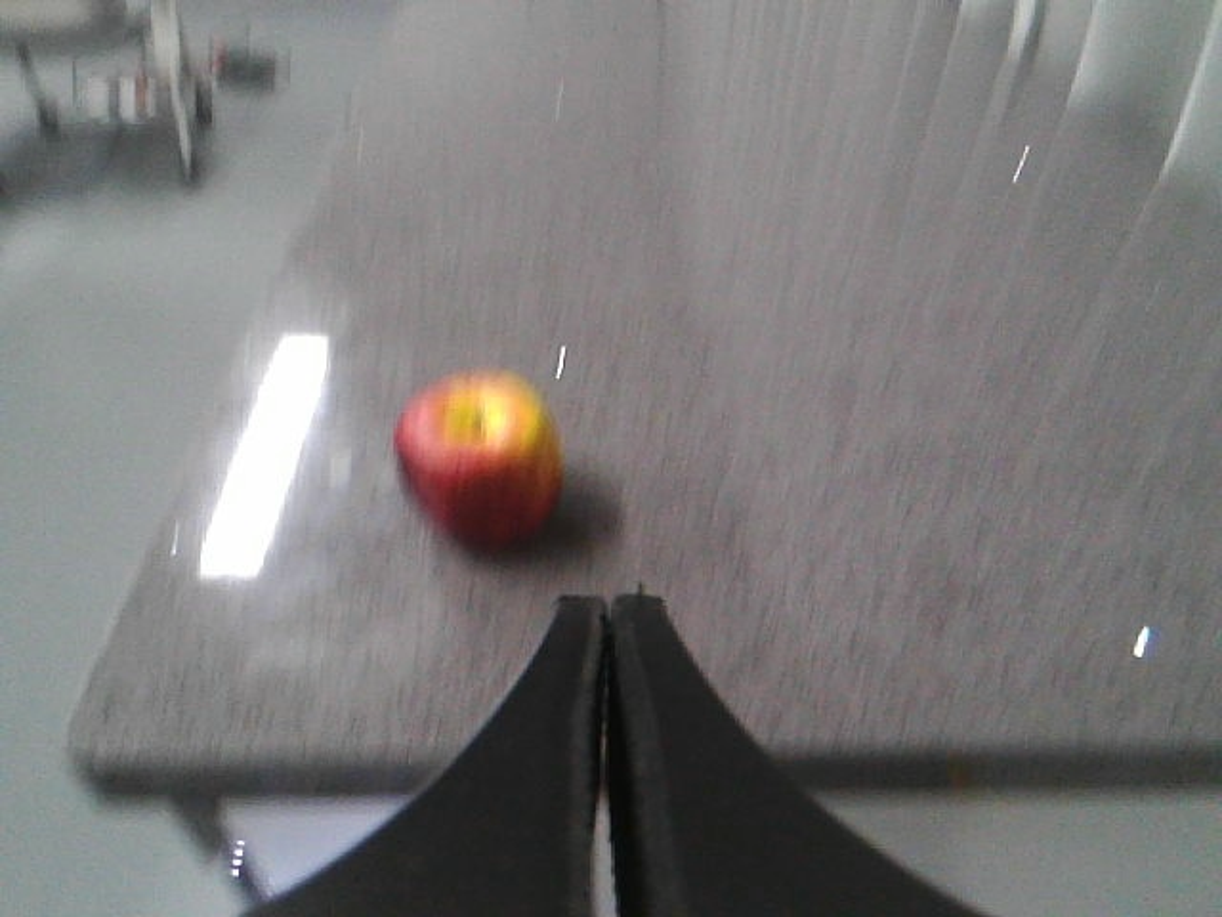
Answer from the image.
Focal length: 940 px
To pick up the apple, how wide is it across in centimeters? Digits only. 6.9
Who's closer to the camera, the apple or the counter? apple
